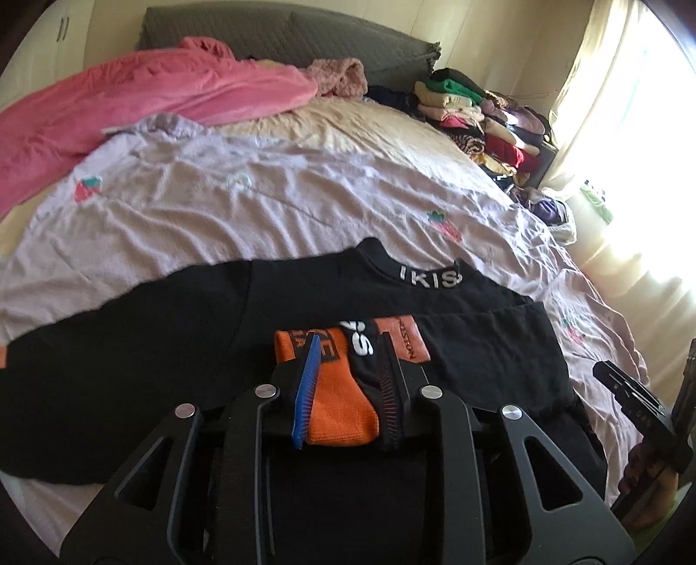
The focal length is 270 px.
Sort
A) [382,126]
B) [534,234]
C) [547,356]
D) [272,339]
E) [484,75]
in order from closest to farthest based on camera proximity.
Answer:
[272,339] → [547,356] → [534,234] → [382,126] → [484,75]

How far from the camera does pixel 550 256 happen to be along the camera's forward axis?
1.602 ft

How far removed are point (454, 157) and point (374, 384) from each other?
3.255ft

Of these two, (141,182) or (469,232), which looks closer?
(141,182)

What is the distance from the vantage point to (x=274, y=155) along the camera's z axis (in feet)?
1.344

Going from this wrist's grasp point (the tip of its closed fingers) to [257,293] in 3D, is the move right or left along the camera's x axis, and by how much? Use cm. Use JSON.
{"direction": "left", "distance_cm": 7.1}

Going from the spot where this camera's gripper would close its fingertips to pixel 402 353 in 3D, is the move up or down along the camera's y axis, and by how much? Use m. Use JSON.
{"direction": "down", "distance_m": 0.027}

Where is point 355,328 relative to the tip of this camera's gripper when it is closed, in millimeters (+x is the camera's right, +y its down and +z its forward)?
(6, 5, 73)

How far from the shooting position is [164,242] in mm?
218

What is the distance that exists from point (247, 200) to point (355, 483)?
0.972ft

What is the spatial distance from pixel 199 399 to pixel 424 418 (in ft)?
0.444

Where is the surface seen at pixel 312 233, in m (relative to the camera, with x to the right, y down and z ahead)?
(-0.039, -0.049, 0.290)

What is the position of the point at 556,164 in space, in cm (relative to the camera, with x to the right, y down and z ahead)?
(144.7, -78.1, 131.7)

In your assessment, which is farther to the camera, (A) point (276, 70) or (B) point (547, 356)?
(A) point (276, 70)

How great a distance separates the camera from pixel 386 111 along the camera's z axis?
4.041ft

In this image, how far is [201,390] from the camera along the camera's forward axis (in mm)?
140

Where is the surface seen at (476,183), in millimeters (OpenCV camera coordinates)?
(409, -299, 748)

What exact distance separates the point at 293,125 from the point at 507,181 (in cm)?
151.1

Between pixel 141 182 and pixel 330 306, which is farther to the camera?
pixel 141 182

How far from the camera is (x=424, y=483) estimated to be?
13.8 cm

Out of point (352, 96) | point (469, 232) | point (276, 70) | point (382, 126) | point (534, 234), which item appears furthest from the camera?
point (352, 96)

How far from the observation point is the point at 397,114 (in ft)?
4.197

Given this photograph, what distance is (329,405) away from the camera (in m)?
0.147

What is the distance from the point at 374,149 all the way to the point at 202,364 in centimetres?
65.4

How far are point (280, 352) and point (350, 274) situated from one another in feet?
0.358

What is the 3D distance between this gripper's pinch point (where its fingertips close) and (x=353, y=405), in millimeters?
48

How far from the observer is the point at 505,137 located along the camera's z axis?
1332 mm
